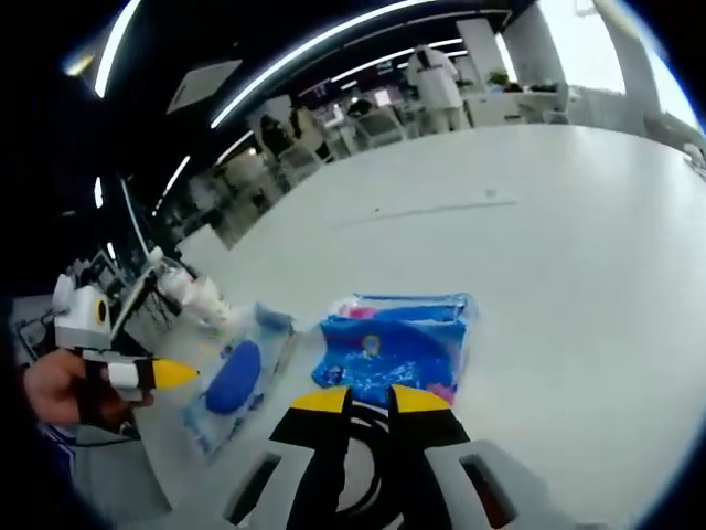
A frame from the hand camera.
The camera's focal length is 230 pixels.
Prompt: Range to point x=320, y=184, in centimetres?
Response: About 75.1 cm

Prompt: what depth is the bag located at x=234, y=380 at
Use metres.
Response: About 0.226 m

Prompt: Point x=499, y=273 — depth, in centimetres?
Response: About 20.6 cm

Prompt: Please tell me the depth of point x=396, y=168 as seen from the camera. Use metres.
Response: About 0.569 m

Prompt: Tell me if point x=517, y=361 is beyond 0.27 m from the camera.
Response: No

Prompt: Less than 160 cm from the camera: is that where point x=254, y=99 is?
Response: No

